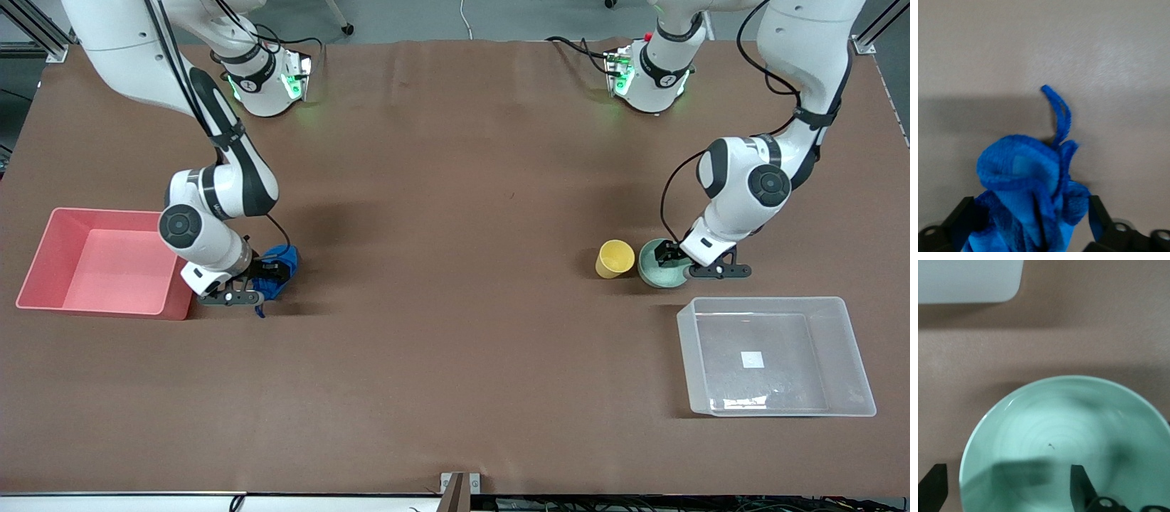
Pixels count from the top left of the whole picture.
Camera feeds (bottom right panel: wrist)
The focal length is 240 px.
Along the gripper's pointing direction, the bowl @ <1072, 438> lies ahead of the fingertips by 0.4 in.
The in-plane displacement between the gripper axis and the bowl @ <1072, 438> amounts to 1.8 in right and 1.1 in up.
